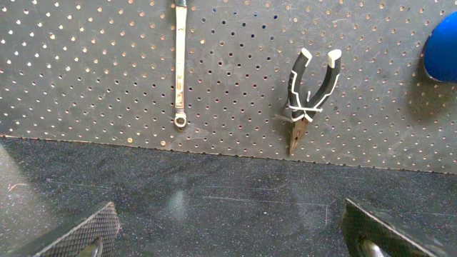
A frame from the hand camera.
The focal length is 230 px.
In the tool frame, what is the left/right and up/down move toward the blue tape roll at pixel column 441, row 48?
right: 25.9 cm, up: 3.5 cm

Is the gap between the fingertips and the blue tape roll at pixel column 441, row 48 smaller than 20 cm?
no

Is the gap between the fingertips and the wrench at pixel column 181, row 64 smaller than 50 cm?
yes

